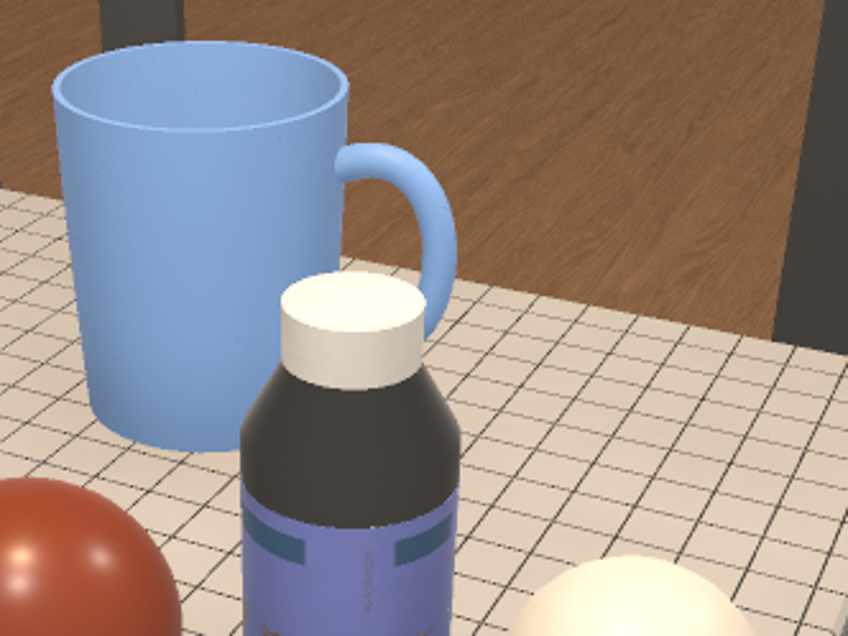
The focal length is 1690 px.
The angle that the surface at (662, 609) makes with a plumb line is 71 deg.
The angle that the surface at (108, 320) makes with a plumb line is 3 deg.
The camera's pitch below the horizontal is 25 deg.
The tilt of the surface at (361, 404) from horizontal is 61 deg.
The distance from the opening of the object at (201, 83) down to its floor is 0.096 meters.
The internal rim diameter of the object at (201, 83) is 0.080 meters.
